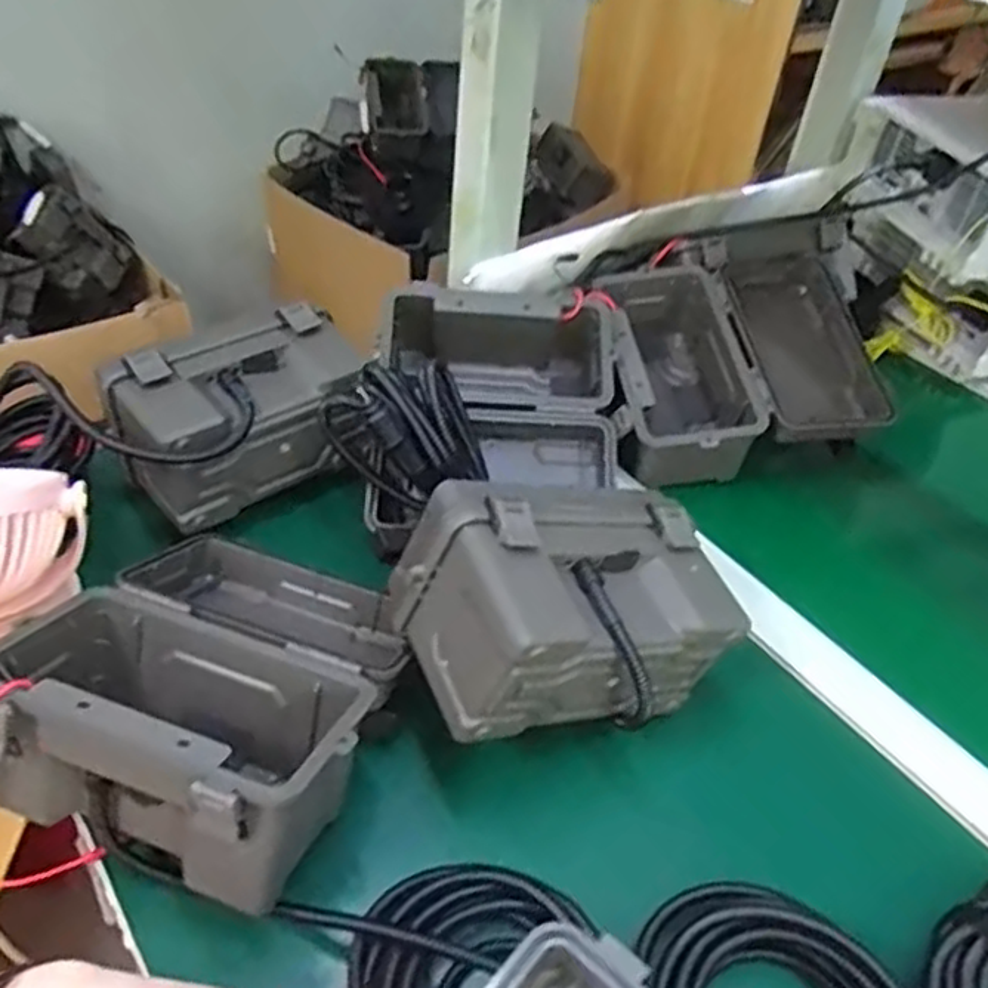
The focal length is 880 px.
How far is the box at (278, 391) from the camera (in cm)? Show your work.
Opposite edges: (125, 459), (361, 366)
True size ≈ 17.8 cm
Size in pixels = √((361 − 125)² + (459 − 366)²) = 254 px
Depth = focal length × true size ÷ size in pixels = 880 × 17.8 ÷ 254 = 61.7 cm
